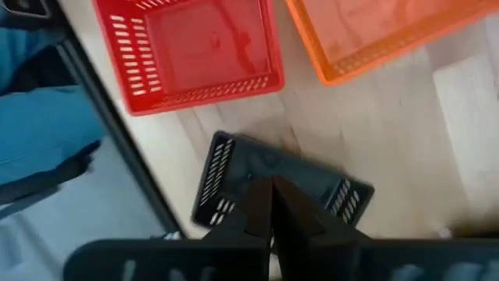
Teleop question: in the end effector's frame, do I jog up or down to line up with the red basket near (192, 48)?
Up.
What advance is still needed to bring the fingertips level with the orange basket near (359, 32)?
Roughly 16.5 centimetres.
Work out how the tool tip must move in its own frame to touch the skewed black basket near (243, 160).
1.7 centimetres left, then 7.0 centimetres down, then 17.4 centimetres forward.
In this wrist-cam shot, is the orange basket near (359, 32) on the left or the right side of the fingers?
Right.
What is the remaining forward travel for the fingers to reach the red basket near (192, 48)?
Roughly 19.4 centimetres.
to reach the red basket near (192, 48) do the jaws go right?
Nope.
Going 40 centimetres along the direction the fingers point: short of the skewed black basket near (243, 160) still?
Nope.
